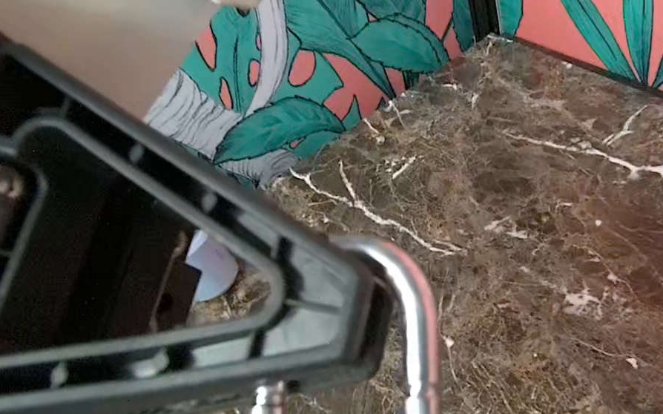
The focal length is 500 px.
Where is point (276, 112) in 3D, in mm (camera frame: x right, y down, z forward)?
(-66, -114, 702)

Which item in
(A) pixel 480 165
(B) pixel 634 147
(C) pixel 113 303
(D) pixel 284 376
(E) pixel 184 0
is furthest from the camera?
(A) pixel 480 165

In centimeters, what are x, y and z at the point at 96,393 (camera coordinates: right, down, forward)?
(-3.5, 2.7, 8.1)

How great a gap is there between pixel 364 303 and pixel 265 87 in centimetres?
62.9

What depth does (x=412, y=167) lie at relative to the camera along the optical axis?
22.88 inches

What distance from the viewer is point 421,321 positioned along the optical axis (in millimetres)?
77

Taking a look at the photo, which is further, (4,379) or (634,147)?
(634,147)

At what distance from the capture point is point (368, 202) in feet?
1.855

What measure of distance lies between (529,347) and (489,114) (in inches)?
12.21

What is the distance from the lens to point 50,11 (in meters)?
0.130

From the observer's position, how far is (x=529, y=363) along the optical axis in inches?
14.11

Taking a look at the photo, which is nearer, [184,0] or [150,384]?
[150,384]

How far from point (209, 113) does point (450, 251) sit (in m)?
0.356

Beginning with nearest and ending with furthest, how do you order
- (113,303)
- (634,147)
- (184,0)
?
1. (113,303)
2. (184,0)
3. (634,147)

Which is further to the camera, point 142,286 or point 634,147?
point 634,147

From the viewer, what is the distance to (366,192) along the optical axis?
22.87 inches

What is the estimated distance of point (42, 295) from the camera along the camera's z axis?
3.96 inches

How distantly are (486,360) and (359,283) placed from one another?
0.336 metres

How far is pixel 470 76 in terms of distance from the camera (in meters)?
0.669

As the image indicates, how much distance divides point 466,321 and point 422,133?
0.273 m

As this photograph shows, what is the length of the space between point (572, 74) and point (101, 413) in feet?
2.061

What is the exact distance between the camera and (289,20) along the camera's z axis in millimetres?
659

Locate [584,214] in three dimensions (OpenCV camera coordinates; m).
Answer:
(0.237, 0.007, 0.435)
